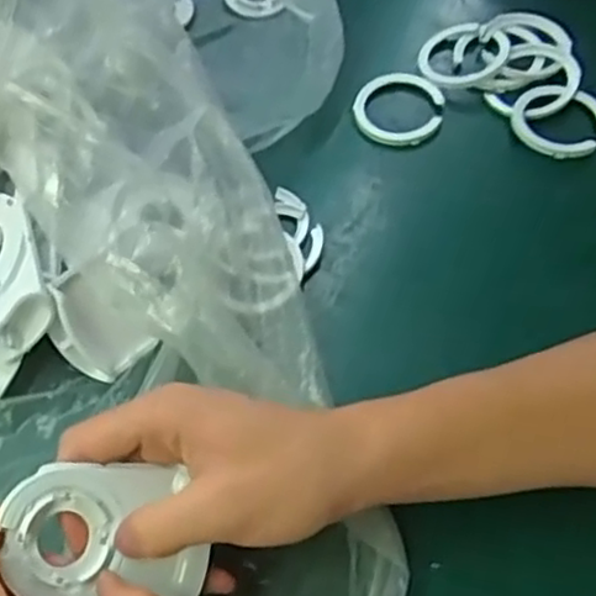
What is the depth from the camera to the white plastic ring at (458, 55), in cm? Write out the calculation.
Edges: (421, 74), (505, 34)
Real size across the line of sight ≈ 5.4 cm
Size in pixels = sqrt((505 - 421)^2 + (74 - 34)^2) = 93 px
Focal length ≈ 830 px
Depth = focal length * real size / size in pixels = 830 * 5.4 / 93 = 48.2 cm
